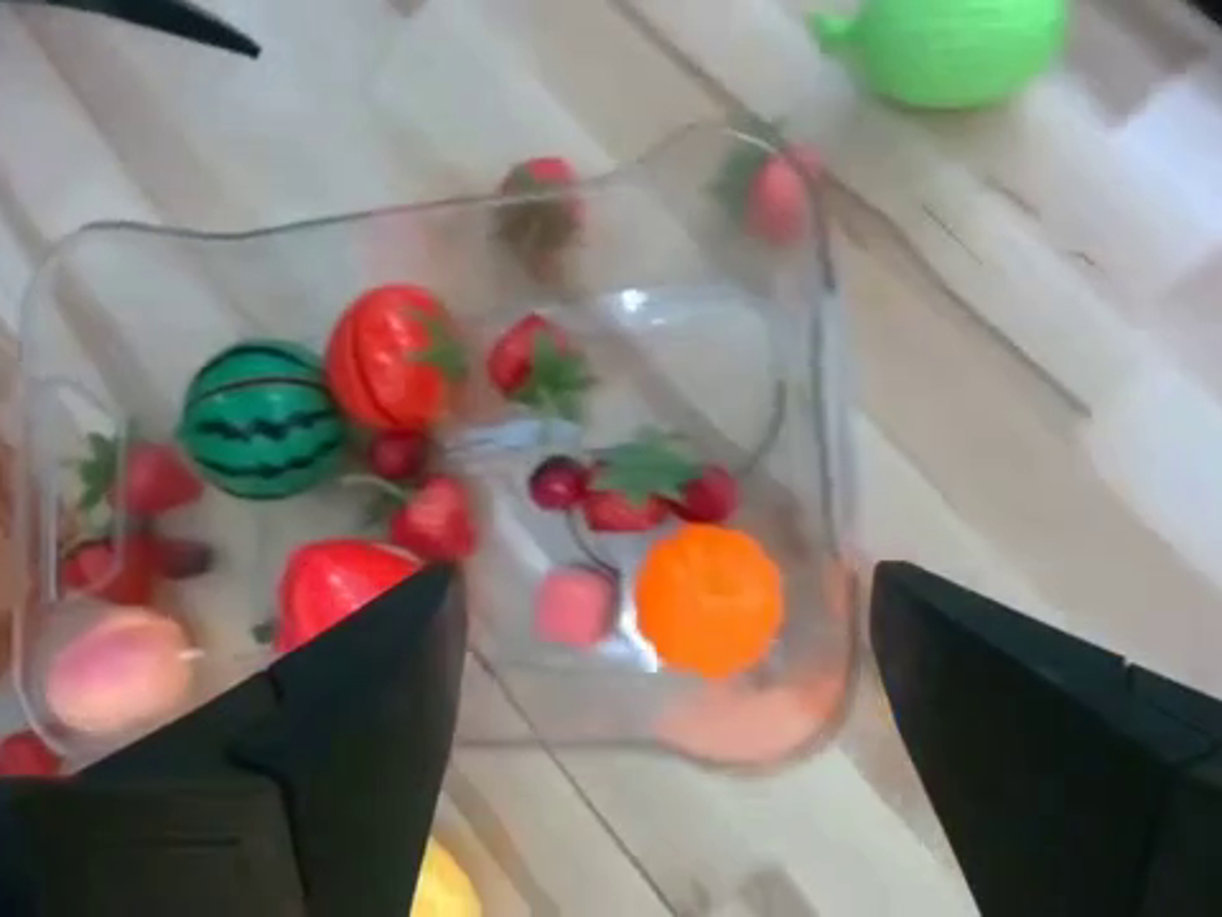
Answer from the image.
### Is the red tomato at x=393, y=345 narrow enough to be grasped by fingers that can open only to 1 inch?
no

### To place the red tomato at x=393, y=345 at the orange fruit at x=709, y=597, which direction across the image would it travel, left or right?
right

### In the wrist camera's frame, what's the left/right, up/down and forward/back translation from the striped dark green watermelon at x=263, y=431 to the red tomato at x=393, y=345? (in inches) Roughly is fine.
right: 2 inches; up: 1 inch; back: 0 inches

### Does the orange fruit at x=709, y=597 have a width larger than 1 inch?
yes

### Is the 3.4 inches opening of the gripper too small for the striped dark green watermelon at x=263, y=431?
no

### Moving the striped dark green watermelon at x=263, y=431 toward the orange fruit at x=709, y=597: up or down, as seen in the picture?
down

